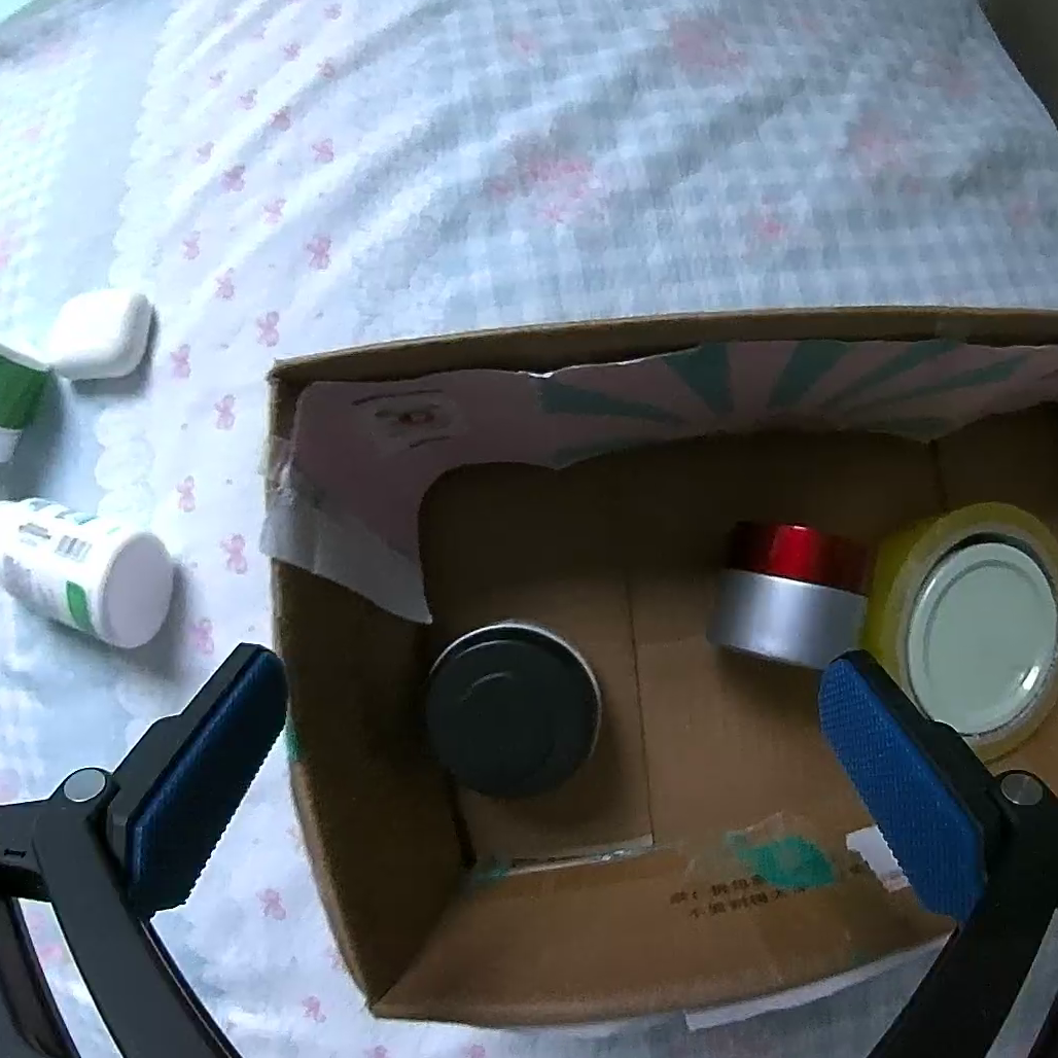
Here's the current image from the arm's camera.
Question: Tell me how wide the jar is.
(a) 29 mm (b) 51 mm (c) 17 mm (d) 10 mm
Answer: b

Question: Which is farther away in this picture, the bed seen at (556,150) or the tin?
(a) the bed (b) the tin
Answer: a

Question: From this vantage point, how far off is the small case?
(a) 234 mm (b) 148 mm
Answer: a

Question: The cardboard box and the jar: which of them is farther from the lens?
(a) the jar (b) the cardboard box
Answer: a

